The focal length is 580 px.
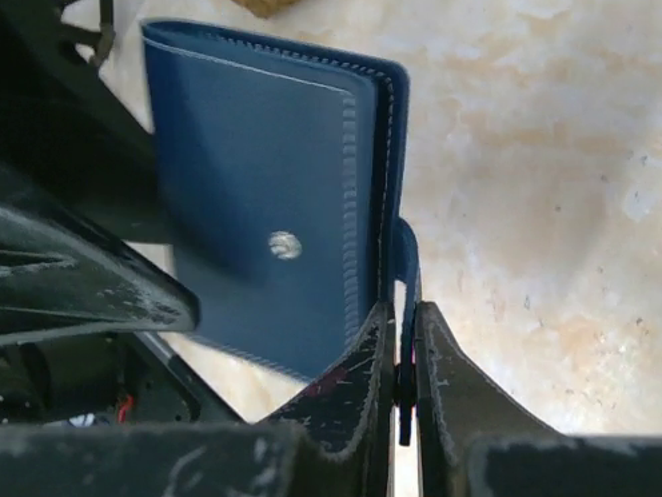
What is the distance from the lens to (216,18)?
0.42 meters

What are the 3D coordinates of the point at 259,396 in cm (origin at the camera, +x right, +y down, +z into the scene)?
(-4.6, 9.9, 40.2)

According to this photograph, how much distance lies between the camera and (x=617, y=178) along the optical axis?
0.819 feet

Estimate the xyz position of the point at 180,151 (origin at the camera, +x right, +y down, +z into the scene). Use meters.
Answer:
(-0.040, -0.027, 0.167)

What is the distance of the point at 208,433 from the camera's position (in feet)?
0.12

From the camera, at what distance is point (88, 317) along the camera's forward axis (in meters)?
0.18

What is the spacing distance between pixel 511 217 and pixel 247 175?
168 millimetres

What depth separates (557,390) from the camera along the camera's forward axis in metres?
0.27

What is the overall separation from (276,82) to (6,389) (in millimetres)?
334

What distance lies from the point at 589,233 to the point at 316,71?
0.584 feet

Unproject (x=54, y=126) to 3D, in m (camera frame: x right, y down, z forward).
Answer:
(-0.083, -0.037, 0.189)

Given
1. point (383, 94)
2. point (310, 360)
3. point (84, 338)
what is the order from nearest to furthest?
1. point (383, 94)
2. point (310, 360)
3. point (84, 338)

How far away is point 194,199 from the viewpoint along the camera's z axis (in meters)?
0.17

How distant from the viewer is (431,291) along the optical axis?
1.034 ft

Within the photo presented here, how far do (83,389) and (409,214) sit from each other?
281 mm

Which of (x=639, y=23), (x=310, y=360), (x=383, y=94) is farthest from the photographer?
(x=639, y=23)

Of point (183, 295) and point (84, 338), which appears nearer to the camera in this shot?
point (183, 295)

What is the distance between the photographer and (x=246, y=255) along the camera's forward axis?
0.17m

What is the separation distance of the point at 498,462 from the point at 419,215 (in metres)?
0.29

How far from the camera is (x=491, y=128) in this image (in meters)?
0.29

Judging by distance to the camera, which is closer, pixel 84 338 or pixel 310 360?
pixel 310 360

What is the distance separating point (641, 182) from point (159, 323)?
0.678 feet

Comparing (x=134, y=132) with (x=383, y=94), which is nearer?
(x=383, y=94)
